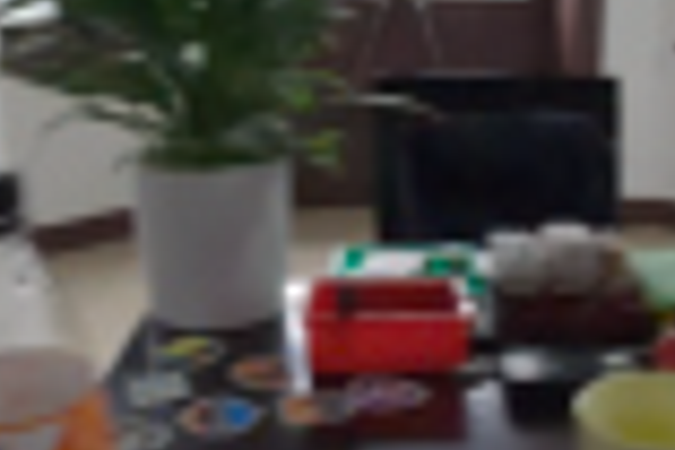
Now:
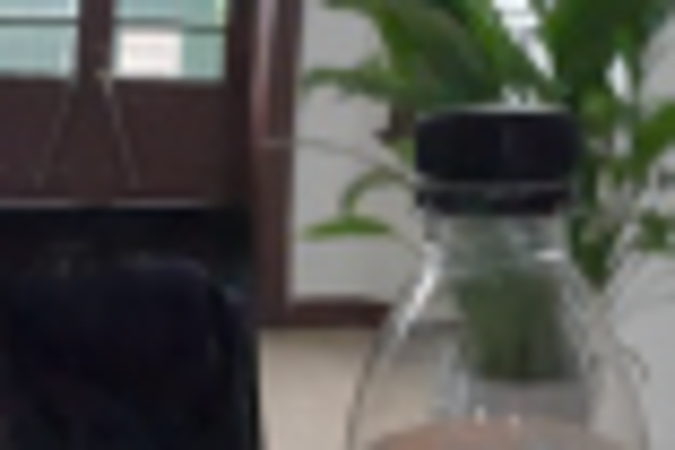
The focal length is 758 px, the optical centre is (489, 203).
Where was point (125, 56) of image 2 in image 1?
out of view
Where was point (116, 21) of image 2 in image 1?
out of view
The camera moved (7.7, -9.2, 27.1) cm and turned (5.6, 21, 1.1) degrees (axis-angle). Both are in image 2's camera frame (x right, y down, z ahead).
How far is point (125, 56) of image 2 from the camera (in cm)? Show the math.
Same point in image 1: out of view, so can't triangulate
Depth ≈ 327.6 cm
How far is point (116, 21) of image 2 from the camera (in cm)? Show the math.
Same point in image 1: out of view, so can't triangulate
Depth ≈ 322.5 cm
